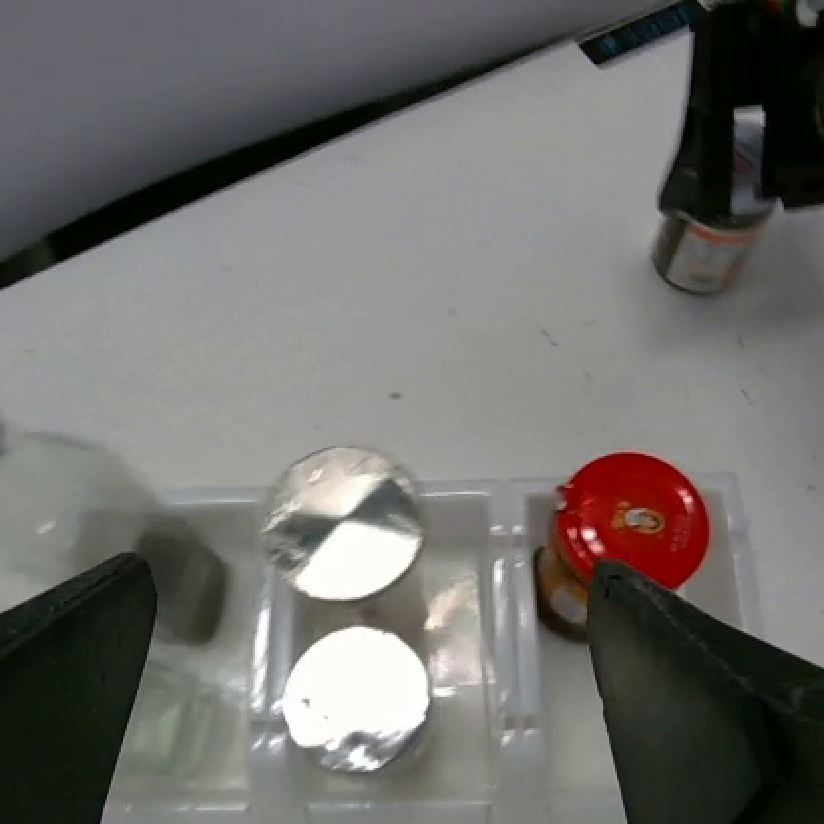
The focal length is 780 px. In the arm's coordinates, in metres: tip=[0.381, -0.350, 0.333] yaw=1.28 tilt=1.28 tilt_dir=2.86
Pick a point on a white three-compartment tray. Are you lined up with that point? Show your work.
White three-compartment tray: pixel (514, 767)
Spot straight below the gripper: (394, 695)
Error right in the picture: about 0.053 m
Error up in the picture: about -0.022 m
Picture right, in the arm's axes = (cos(yaw), sin(yaw)) = (cos(1.28), sin(1.28)) = (0.287, 0.958)
Picture up, in the arm's axes = (-sin(yaw), cos(yaw)) = (-0.958, 0.287)
Move = error right * picture right + error up * picture up = 0.053 * (0.287, 0.958) + (-0.022) * (-0.958, 0.287) = (0.036, 0.044) m
Goal = tip + move = (0.381, -0.350) + (0.036, 0.044) = (0.417, -0.306) m
Length of the move = sqrt(0.036^2 + 0.044^2) = 0.057 m
Lined up (within 0.02 m)? 0.057 >= 0.02, so no
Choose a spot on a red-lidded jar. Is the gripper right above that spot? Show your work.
Red-lidded jar: pixel (629, 508)
Spot straight below the gripper: (394, 695)
Error right in the picture: about 0.101 m
Error up in the picture: about 0.080 m
Picture right, in the arm's axes = (cos(yaw), sin(yaw)) = (cos(1.28), sin(1.28)) = (0.287, 0.958)
Picture up, in the arm's axes = (-sin(yaw), cos(yaw)) = (-0.958, 0.287)
Move = error right * picture right + error up * picture up = 0.101 * (0.287, 0.958) + 0.080 * (-0.958, 0.287) = (-0.048, 0.120) m
Goal = tip + move = (0.381, -0.350) + (-0.048, 0.120) = (0.333, -0.230) m
Length of the move = sqrt((-0.048)^2 + 0.120^2) = 0.129 m
Lined up (within 0.02 m)? 0.129 >= 0.02, so no
